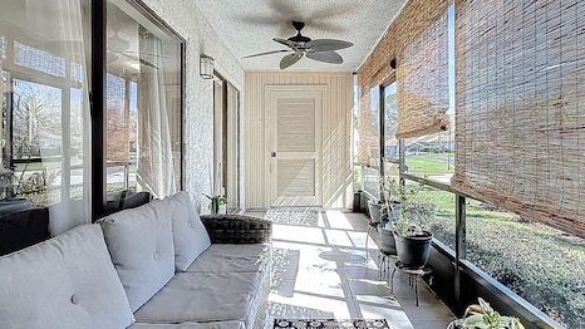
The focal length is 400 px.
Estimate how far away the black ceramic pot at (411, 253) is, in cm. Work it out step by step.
Edges: (414, 234), (414, 269)
Physical span ≈ 27.2 cm
Span in the image = 269 - 234 = 35 px
Distance from the camera = focal length × physical span / span in the image = 400 × 27.2 / 35 = 310.9 cm
